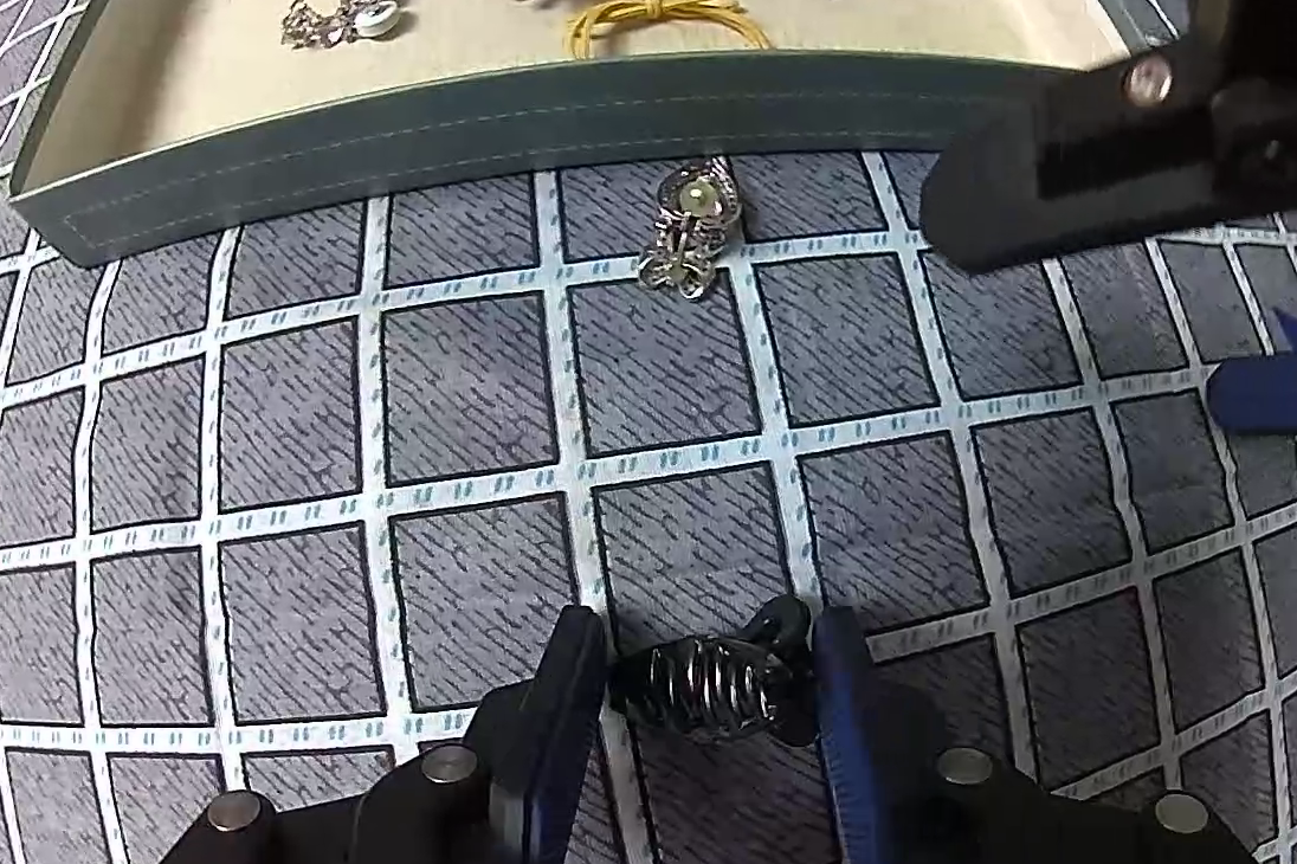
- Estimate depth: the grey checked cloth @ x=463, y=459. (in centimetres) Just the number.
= 13.6
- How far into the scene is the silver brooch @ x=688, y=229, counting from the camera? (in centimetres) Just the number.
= 15.5
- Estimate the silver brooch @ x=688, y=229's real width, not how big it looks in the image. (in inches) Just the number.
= 0.7
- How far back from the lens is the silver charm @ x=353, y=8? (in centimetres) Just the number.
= 16.0
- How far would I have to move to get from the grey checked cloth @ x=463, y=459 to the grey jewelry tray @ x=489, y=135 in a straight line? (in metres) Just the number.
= 0.068
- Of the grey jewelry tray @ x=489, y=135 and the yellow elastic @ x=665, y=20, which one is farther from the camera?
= yellow elastic
